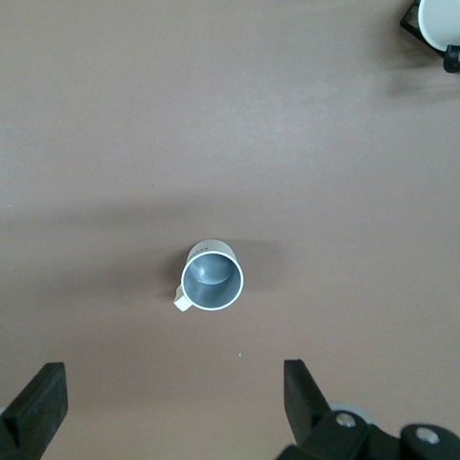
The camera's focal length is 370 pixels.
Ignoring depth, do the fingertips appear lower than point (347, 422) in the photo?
no

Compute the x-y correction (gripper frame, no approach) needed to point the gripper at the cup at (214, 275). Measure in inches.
1.4 to the right and 2.3 down

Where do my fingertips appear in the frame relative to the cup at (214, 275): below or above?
below

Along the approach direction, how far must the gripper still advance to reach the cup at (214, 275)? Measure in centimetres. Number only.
41.9

